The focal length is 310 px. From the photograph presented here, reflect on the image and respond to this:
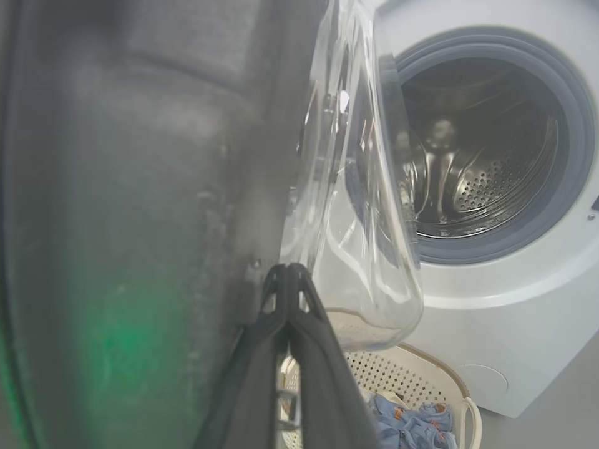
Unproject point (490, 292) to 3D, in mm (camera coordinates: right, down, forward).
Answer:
(308, 110, 505)

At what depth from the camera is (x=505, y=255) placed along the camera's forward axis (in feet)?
1.567

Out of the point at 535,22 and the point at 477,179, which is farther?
the point at 477,179

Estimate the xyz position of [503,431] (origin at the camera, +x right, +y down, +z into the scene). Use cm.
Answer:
(39.1, 39.6, 59.0)

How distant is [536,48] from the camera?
1.171 ft

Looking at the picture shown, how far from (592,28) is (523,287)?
35.2 centimetres

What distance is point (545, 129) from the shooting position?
0.402 m

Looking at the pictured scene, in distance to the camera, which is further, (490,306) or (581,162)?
(490,306)

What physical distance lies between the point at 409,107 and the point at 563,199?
0.244 m

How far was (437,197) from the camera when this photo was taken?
512 mm

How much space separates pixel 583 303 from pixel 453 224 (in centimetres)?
21.1

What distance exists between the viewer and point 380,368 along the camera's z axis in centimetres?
59.8

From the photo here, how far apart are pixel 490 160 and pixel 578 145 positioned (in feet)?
0.333

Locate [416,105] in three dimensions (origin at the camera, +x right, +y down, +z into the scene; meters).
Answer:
(0.170, -0.174, 0.448)

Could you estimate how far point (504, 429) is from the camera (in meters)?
0.593

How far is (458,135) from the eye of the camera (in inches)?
18.03

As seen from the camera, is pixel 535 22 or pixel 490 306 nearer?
pixel 535 22

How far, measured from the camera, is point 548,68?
14.34 inches

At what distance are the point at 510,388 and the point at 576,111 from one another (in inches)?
18.67

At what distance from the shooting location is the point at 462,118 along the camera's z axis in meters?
0.442

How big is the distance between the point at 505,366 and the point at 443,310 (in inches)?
6.02
